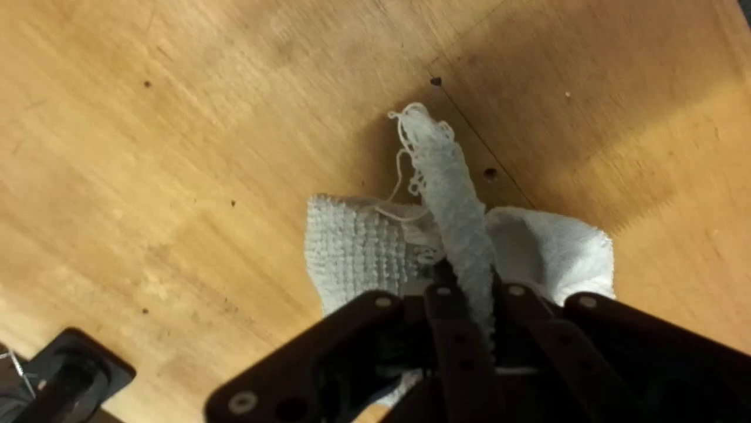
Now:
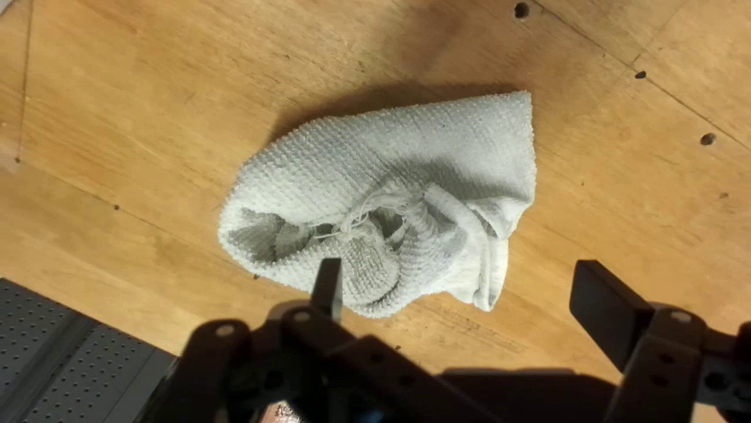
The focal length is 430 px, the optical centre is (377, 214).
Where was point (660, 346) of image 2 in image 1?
on the gripper
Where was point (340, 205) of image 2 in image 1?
moved
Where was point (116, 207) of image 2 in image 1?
out of view
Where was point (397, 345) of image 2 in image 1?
[144, 308]
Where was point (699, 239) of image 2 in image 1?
hidden
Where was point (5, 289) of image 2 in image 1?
out of view
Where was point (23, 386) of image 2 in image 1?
out of view
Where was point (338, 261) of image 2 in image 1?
on the gripper
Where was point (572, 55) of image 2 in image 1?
[366, 31]
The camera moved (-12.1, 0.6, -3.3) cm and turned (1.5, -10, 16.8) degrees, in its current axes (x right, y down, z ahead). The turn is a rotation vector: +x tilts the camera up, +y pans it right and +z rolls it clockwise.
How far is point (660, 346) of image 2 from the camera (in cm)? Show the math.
Same point in image 1: it moves with the camera, so can't triangulate
Depth ≈ 9.5 cm
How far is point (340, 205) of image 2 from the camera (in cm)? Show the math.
Same point in image 1: it moved, so can't triangulate
Depth ≈ 27.6 cm
